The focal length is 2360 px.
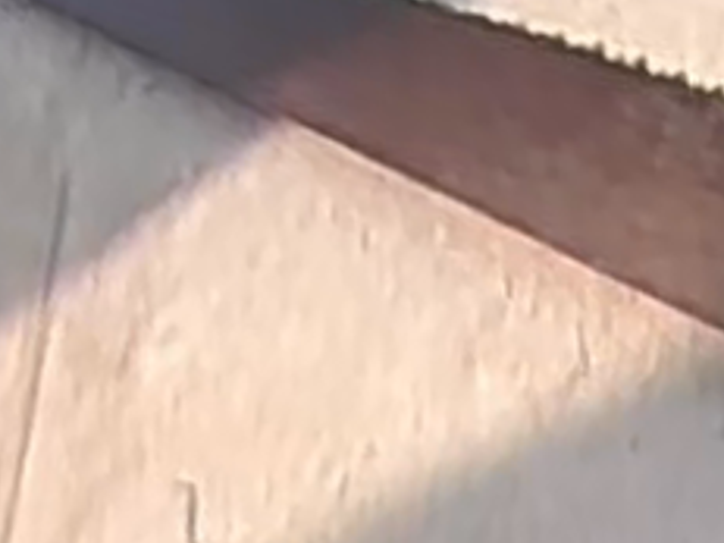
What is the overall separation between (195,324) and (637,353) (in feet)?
0.30

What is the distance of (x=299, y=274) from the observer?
49.0 centimetres

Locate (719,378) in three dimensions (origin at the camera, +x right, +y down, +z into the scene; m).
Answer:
(0.071, 0.021, 0.463)

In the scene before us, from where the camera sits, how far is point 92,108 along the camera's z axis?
50.6cm

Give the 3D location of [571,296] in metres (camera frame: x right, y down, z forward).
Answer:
(0.042, 0.005, 0.473)

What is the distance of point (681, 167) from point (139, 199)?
0.11 metres

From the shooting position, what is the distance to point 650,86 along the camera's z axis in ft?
1.62

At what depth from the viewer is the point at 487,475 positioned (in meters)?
0.46

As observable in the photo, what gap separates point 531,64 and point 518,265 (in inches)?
1.80

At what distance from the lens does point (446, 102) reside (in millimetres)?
485

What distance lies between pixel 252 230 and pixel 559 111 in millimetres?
69

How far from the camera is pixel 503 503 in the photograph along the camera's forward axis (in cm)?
45.2

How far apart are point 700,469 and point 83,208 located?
14.0 centimetres

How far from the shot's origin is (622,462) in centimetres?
45.2

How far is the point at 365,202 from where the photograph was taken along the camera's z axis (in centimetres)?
49.2

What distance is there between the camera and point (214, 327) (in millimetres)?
485

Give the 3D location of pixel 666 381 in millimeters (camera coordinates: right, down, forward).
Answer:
(60, 22, 466)
